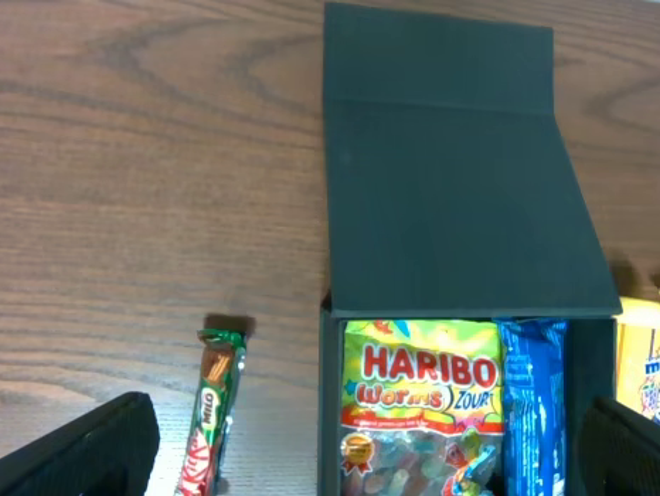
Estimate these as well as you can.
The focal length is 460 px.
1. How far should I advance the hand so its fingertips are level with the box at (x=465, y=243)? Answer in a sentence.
To be level with the box at (x=465, y=243), the gripper must still advance 21.8 centimeters.
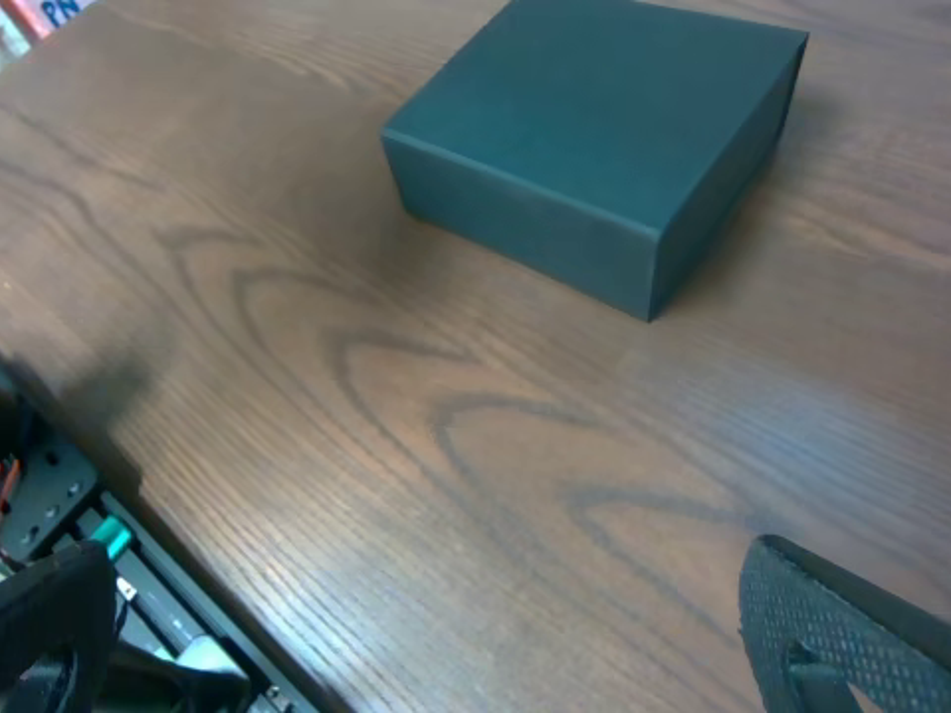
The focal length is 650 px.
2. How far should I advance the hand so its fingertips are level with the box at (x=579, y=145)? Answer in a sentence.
To be level with the box at (x=579, y=145), the gripper must still advance 32.1 centimeters.
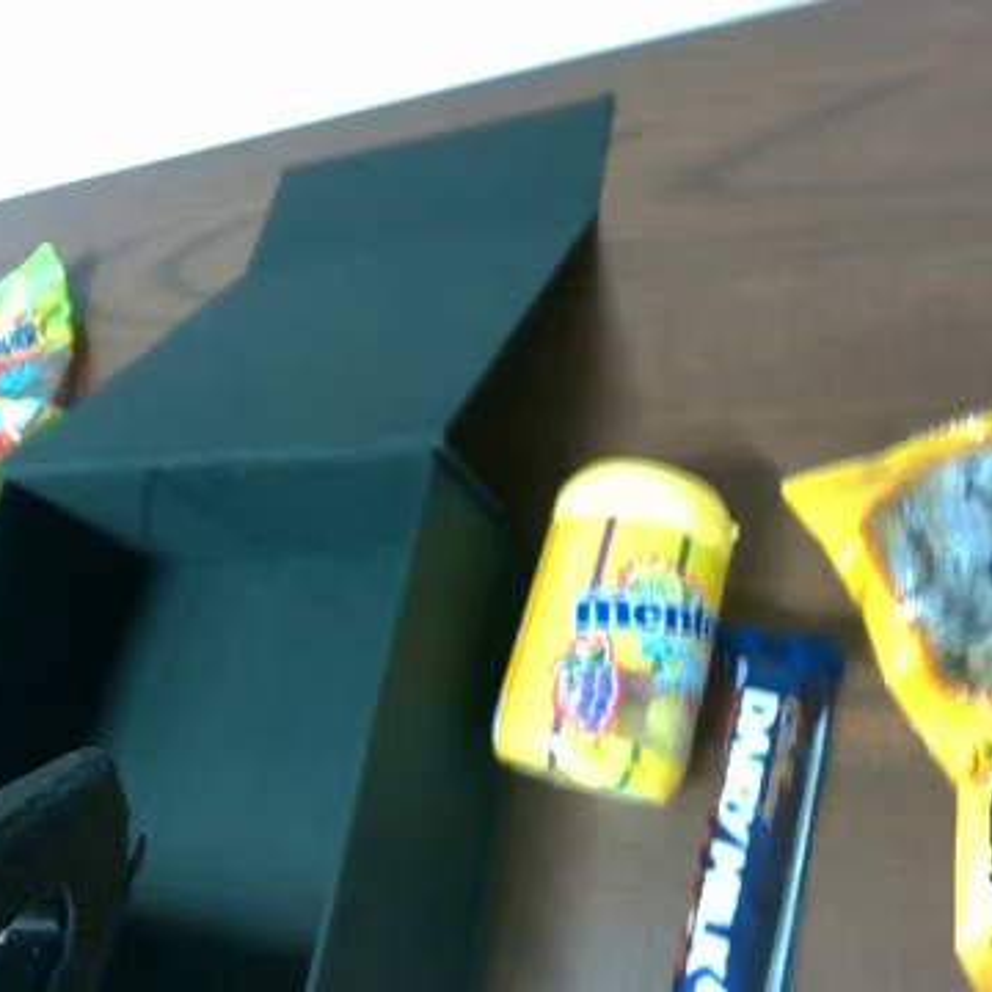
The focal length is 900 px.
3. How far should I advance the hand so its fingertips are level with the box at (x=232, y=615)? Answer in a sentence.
To be level with the box at (x=232, y=615), the gripper must still advance 24.4 centimeters.
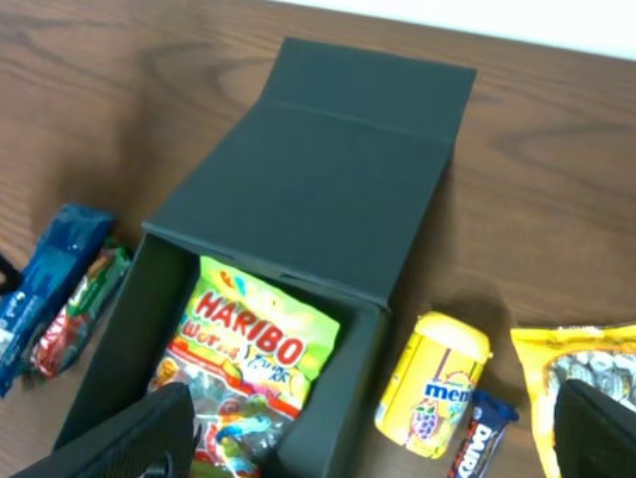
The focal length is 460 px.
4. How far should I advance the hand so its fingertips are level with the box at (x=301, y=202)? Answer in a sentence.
To be level with the box at (x=301, y=202), the gripper must still advance 27.2 centimeters.
